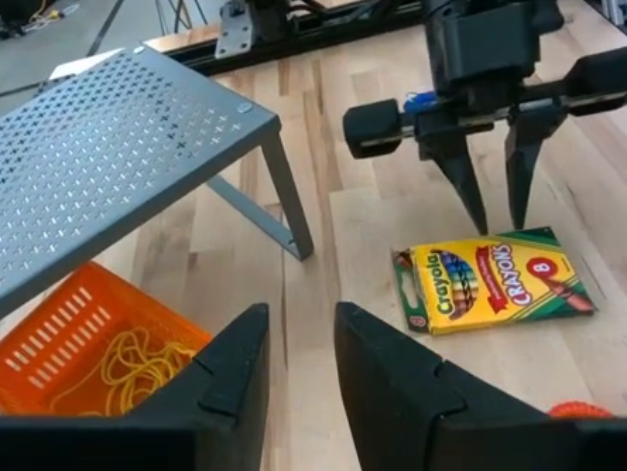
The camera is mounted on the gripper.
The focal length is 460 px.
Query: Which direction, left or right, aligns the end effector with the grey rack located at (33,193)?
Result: left
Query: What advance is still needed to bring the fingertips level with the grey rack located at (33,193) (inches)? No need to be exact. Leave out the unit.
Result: 7
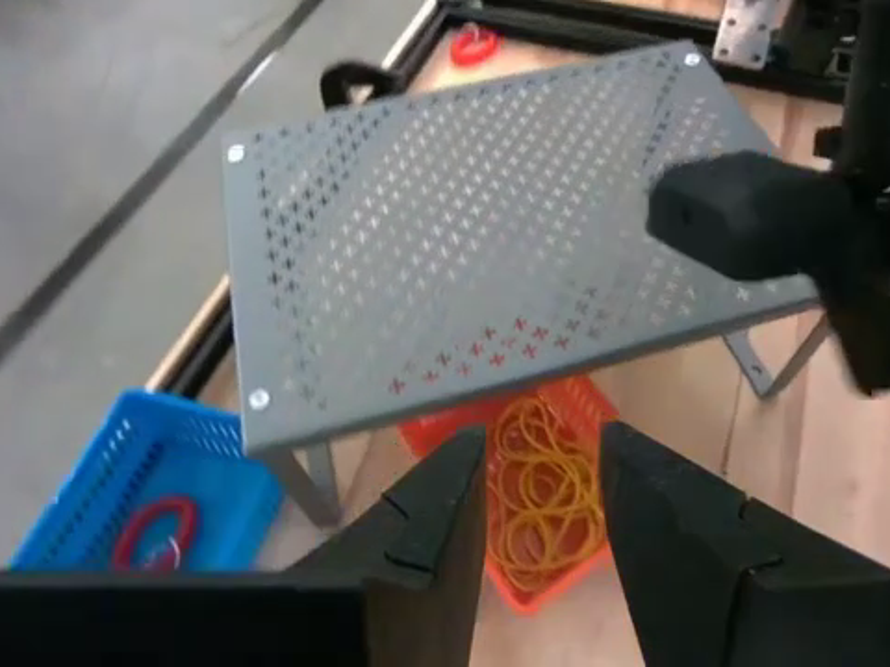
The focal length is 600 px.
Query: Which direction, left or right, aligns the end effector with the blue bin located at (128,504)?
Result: left
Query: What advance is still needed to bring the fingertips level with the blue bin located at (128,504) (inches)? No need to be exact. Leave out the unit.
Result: 9
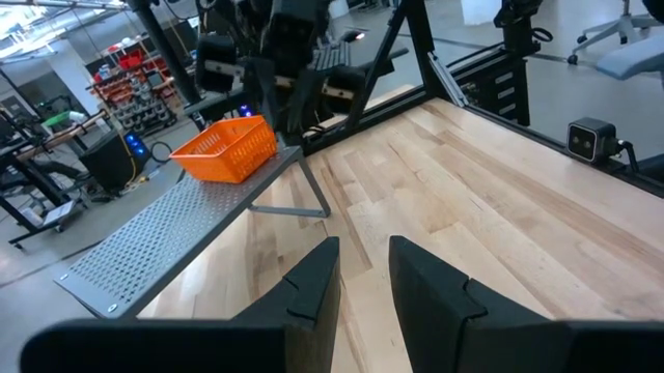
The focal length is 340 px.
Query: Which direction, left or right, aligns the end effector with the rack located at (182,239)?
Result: left
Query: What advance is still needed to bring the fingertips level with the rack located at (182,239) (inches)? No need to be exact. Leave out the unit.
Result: 10
